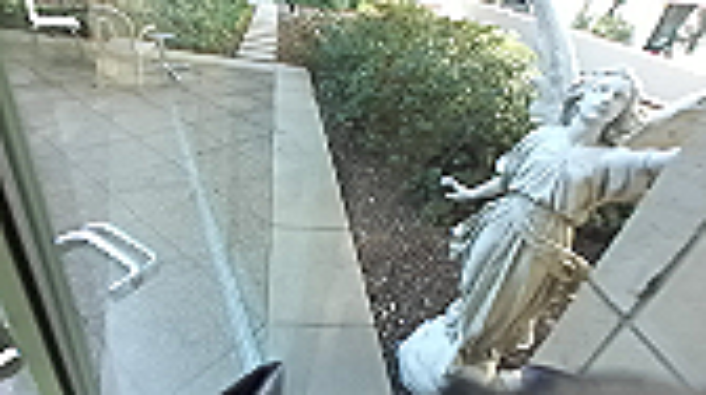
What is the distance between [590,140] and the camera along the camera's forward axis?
0.925 metres

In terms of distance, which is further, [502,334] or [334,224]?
[334,224]

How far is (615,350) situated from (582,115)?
54.0 cm

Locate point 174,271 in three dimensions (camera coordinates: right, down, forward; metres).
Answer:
(-0.695, 0.291, 1.489)

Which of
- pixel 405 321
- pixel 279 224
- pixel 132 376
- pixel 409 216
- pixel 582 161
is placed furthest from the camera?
pixel 409 216

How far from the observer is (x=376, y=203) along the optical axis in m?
2.273

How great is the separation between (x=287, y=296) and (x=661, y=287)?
4.046ft

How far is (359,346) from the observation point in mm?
1470

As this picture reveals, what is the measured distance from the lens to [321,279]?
165.4cm

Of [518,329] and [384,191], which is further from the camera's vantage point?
[384,191]

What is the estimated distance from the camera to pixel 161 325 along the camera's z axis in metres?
1.308

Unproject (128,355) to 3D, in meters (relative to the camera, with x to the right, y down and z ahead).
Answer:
(-0.710, 0.504, 1.206)

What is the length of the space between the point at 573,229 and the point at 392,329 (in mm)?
864

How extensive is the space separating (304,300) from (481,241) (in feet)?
2.391

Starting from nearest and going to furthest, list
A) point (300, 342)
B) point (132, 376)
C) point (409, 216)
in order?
point (132, 376) < point (300, 342) < point (409, 216)

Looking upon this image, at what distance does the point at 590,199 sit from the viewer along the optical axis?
2.972 ft

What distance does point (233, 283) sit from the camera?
1.506 metres

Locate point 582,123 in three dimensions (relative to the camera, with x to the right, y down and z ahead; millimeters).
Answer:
(564, -180, 928)

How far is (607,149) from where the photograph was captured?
905mm

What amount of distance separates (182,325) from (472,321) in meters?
1.020

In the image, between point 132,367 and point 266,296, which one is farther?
point 266,296

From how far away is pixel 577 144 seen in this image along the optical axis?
937mm

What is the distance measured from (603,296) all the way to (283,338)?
1.042 metres
